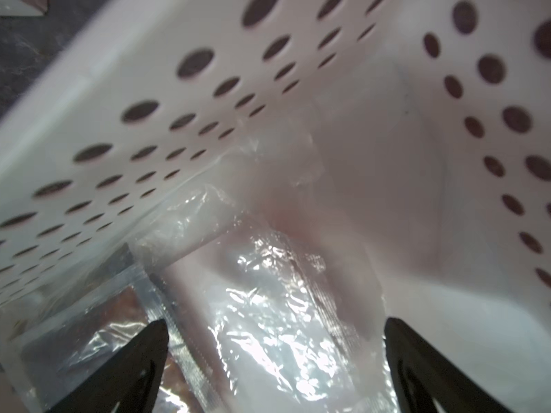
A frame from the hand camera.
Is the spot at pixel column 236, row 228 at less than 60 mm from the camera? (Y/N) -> N
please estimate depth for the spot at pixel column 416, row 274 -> 112 mm
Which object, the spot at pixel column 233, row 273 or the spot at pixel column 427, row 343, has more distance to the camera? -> the spot at pixel column 233, row 273
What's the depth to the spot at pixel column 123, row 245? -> 133 mm
